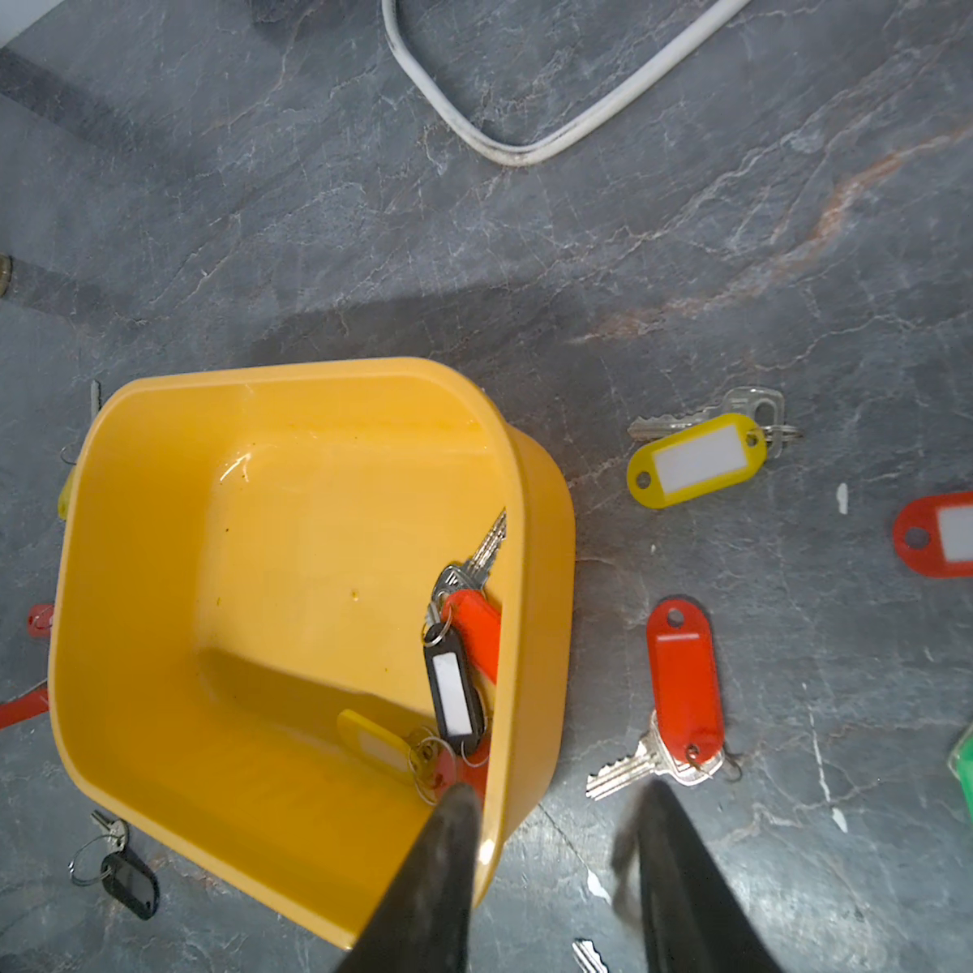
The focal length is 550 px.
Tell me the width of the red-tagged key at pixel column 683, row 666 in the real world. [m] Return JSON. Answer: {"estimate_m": 0.022}
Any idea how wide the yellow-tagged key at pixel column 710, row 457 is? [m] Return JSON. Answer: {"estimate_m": 0.022}
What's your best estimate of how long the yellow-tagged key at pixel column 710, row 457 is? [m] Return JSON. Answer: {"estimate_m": 0.049}
